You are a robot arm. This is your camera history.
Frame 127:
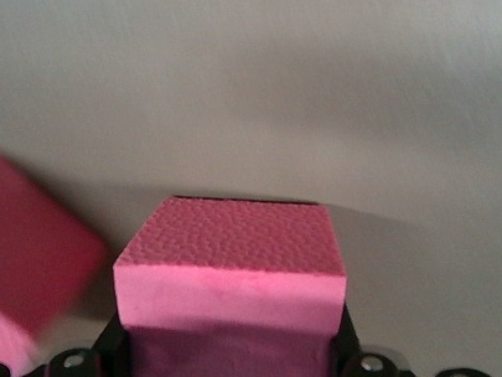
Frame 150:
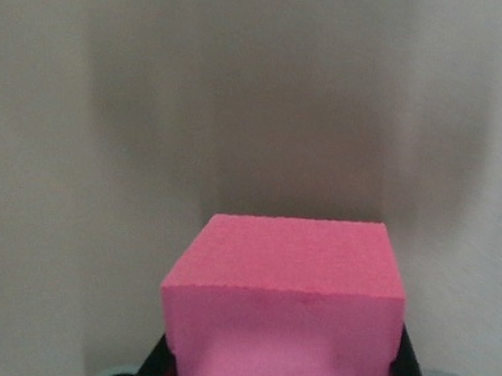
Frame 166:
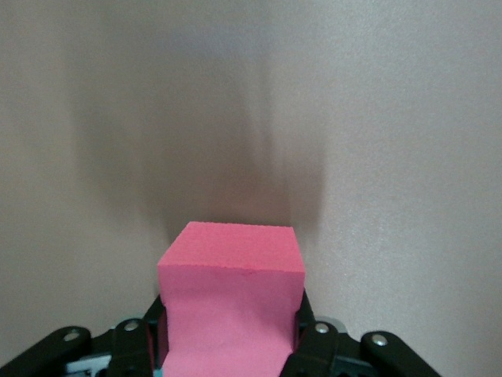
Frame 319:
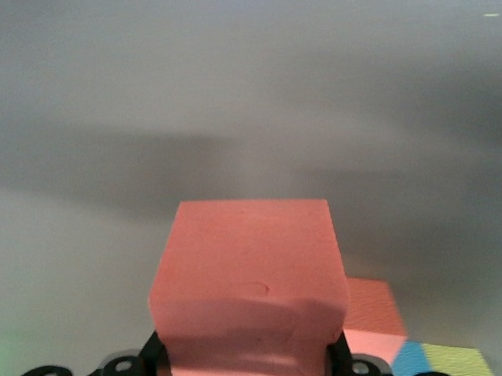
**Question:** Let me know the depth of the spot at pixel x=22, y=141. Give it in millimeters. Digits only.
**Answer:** 271

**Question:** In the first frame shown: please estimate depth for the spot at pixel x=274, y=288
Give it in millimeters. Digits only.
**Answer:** 123

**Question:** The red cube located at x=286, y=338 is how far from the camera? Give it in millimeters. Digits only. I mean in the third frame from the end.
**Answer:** 127

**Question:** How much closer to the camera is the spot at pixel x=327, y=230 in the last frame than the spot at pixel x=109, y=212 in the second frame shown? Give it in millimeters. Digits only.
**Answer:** 70

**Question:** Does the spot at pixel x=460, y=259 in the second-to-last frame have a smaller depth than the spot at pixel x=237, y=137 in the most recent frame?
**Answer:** Yes

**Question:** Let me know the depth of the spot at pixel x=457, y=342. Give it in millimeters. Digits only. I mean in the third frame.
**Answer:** 181

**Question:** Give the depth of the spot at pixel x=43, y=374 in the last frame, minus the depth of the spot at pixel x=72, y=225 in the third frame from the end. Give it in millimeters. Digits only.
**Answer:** -116

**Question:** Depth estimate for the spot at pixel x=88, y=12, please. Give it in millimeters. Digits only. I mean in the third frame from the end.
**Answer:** 201

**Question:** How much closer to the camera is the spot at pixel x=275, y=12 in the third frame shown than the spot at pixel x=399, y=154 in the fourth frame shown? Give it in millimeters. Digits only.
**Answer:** 106

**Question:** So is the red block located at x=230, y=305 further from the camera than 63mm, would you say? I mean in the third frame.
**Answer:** Yes

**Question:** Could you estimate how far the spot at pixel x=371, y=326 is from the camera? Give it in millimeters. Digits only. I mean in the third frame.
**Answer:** 185

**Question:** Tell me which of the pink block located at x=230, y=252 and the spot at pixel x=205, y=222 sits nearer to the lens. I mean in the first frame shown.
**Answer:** pink block located at x=230, y=252

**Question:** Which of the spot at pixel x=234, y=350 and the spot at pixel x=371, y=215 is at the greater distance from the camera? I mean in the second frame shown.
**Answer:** spot at pixel x=371, y=215

